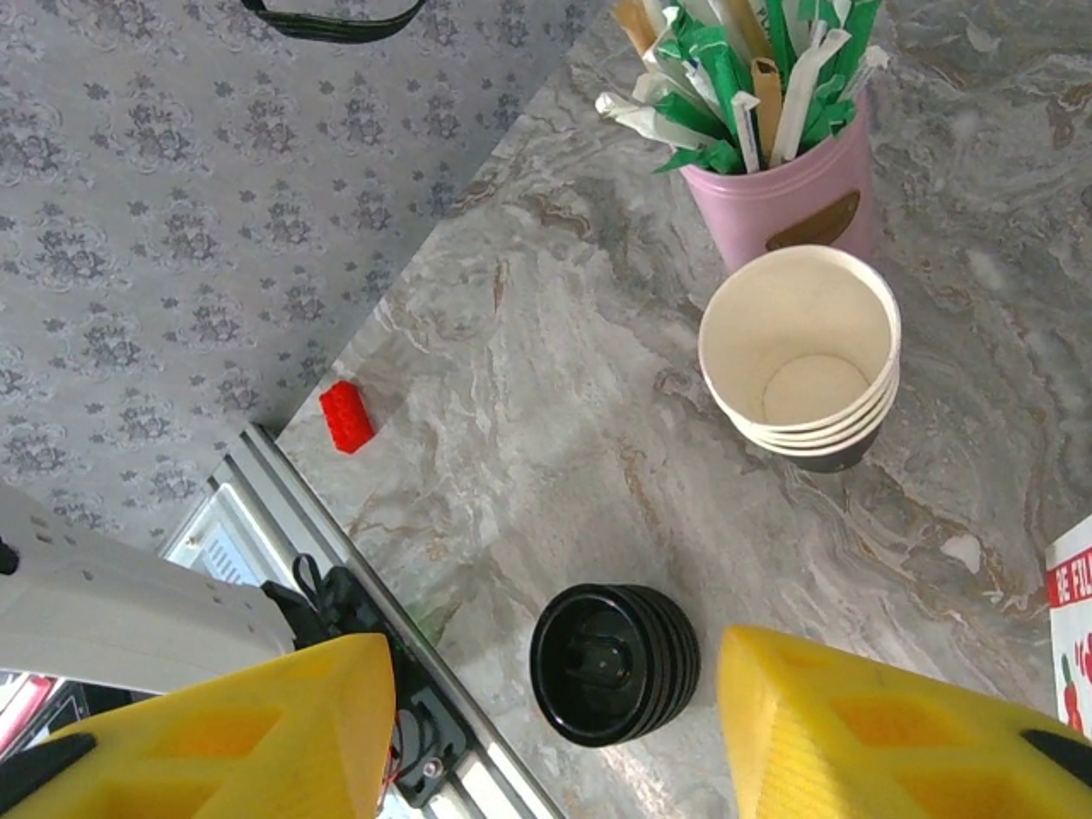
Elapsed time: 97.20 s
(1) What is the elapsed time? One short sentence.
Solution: The elapsed time is 97.20 s.
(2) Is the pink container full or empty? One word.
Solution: Full
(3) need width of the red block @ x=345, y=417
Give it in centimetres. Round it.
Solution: 4 cm.
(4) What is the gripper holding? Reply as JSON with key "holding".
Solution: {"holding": null}
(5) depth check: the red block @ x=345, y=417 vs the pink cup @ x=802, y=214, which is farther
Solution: The red block.
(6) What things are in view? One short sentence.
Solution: A pink container of wrapped sticks, a stack of cream cups, a stack of round black items and a small red block are on a marbled surface.
